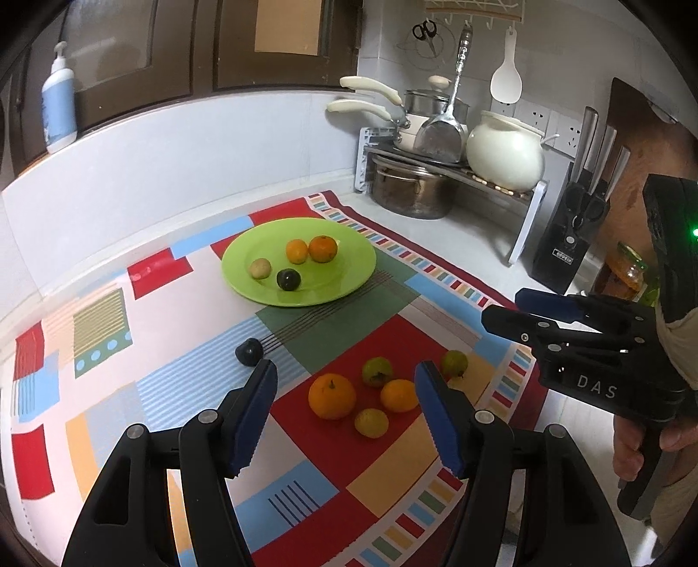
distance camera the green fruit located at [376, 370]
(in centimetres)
23.4 cm.
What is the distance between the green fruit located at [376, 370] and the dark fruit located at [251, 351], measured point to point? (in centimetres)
11.9 cm.
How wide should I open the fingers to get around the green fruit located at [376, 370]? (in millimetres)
28 mm.
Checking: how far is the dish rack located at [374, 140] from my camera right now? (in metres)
0.539 m.
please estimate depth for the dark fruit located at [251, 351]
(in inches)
9.5 in.
